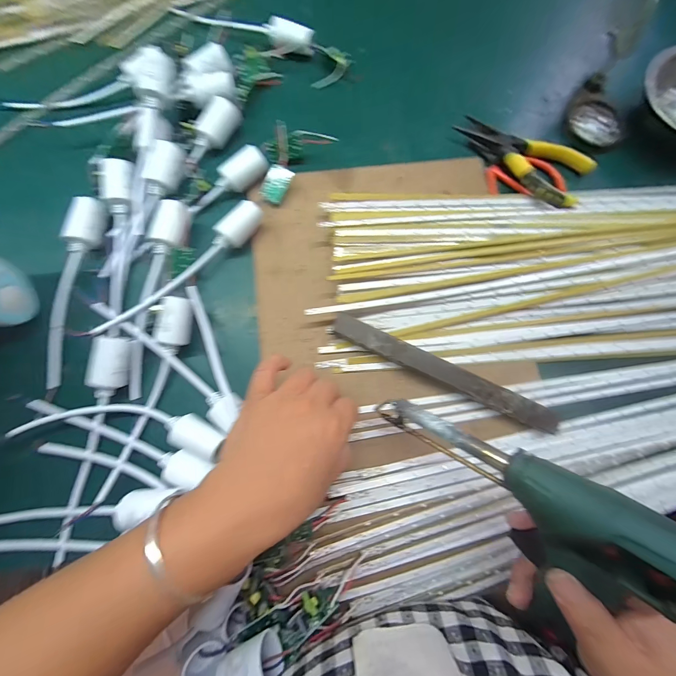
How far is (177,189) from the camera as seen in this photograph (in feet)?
1.047

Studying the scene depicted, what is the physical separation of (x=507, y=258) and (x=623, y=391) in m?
0.168

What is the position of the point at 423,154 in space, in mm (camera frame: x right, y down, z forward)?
(100, -214, 351)

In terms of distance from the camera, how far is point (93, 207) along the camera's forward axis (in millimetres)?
298

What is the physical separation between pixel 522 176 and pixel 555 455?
0.284 metres

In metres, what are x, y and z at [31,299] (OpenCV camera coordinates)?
(-0.287, -0.036, 0.282)

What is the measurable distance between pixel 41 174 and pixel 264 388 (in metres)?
0.423

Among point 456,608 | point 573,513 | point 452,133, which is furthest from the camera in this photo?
point 452,133

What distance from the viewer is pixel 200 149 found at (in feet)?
1.075

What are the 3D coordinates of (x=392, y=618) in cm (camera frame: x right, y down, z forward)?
(3.6, 18.6, 19.9)

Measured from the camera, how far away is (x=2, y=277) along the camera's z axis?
0.264 m

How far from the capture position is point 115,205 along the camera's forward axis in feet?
0.991

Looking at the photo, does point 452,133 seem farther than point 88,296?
Yes

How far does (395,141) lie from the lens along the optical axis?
1.165 ft

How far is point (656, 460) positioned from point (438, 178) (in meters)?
0.343

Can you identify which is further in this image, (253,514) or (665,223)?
(665,223)

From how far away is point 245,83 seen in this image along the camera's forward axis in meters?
0.344

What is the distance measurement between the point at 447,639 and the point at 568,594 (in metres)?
0.077

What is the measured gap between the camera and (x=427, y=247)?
0.977ft

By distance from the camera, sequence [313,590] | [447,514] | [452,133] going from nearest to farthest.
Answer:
[313,590] → [447,514] → [452,133]

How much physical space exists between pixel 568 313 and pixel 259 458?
1.036ft

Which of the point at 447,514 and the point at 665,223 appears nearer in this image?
the point at 447,514

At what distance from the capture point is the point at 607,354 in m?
0.296
